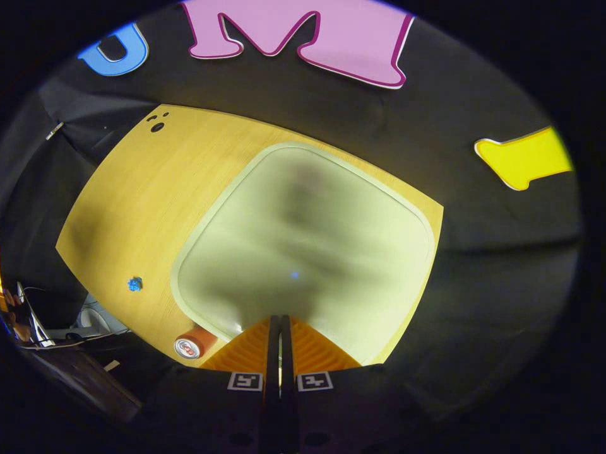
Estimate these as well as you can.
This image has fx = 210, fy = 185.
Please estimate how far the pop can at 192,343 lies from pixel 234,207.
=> The distance is about 26.5 cm.
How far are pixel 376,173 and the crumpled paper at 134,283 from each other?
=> About 69.2 cm, straight-line.
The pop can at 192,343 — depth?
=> About 24.2 cm.
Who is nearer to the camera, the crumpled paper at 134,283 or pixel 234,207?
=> That's pixel 234,207.
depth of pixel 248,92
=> It's 35.4 cm away.
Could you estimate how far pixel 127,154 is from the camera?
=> Estimated at 45.0 cm.
